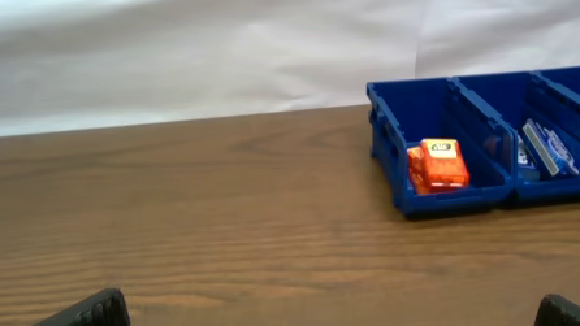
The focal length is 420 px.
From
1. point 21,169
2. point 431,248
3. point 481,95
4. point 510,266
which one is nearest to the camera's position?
point 510,266

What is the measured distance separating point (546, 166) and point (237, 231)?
0.302m

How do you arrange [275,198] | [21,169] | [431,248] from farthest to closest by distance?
[21,169] > [275,198] > [431,248]

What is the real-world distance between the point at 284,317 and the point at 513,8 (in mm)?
510

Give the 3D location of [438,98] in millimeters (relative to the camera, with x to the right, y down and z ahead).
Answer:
(172, -75, 473)

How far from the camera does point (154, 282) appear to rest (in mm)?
352

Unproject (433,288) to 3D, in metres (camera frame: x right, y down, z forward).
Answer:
(0.111, 0.097, 0.315)

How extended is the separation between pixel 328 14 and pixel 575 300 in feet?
1.395

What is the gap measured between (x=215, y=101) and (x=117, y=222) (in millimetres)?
246

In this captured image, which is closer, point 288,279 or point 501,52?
point 288,279

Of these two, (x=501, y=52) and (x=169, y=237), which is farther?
(x=501, y=52)

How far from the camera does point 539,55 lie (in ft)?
1.929

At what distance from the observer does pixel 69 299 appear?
345 mm

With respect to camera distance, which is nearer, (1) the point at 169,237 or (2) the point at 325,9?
(1) the point at 169,237

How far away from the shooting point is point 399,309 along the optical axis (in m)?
0.303

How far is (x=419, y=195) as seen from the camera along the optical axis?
364mm

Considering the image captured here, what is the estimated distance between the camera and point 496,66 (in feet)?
1.953

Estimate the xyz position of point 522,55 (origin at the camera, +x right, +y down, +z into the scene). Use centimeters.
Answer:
(33.9, -15.7, 58.7)

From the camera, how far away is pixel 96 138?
60.0 cm

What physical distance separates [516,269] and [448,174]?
9.8cm

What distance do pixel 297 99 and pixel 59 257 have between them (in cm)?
35.9

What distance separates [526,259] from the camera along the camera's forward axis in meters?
0.331

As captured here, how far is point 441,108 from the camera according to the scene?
0.476m
